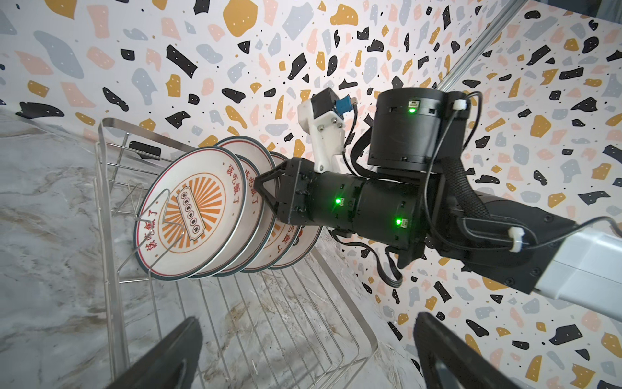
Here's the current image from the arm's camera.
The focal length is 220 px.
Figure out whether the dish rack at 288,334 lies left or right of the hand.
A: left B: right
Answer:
A: left
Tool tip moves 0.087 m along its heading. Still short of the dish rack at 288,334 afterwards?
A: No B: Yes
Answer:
B: Yes
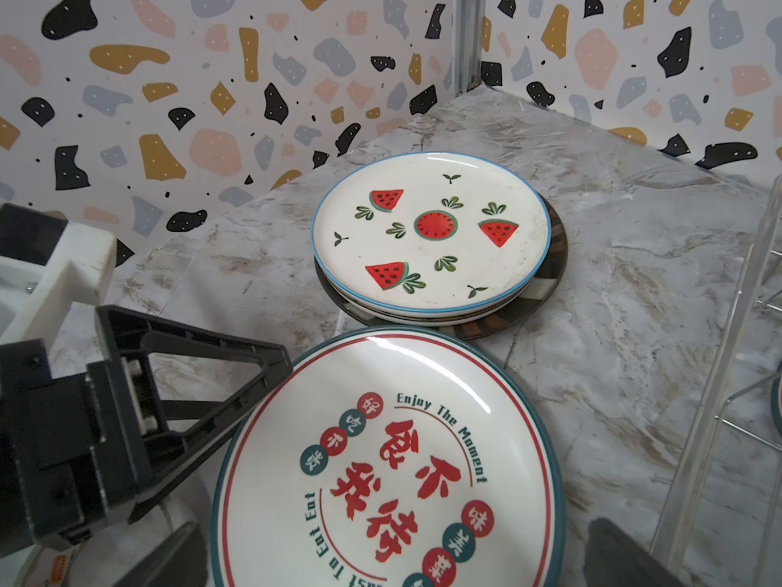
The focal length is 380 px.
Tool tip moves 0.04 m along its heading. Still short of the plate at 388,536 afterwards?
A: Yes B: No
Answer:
A: Yes
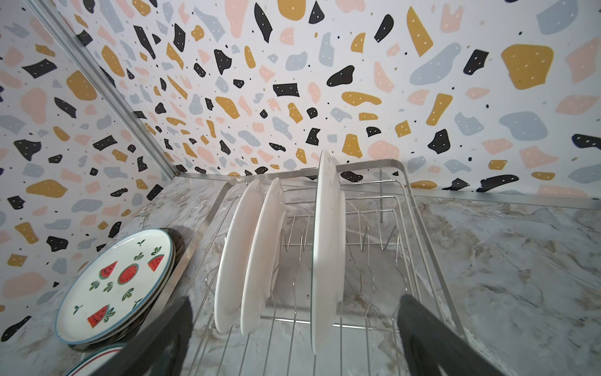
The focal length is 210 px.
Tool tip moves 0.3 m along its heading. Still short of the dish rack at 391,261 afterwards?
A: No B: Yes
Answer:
A: No
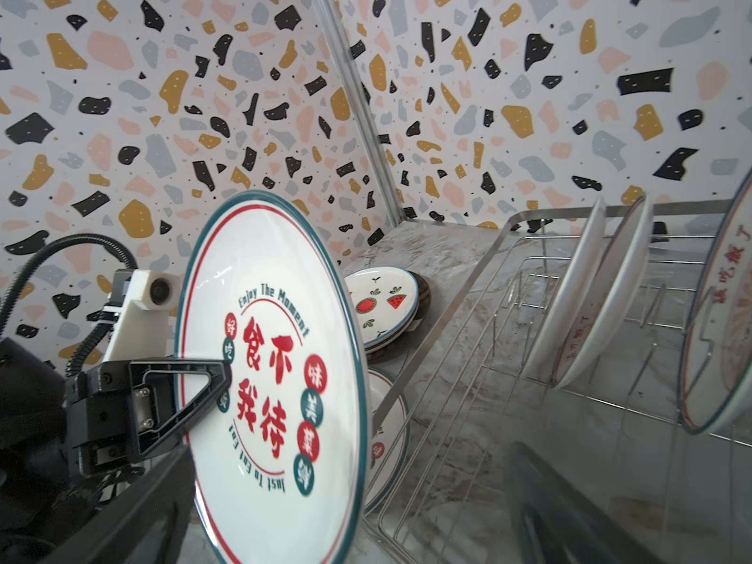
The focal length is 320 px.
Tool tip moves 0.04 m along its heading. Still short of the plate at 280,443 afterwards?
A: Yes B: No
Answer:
A: Yes
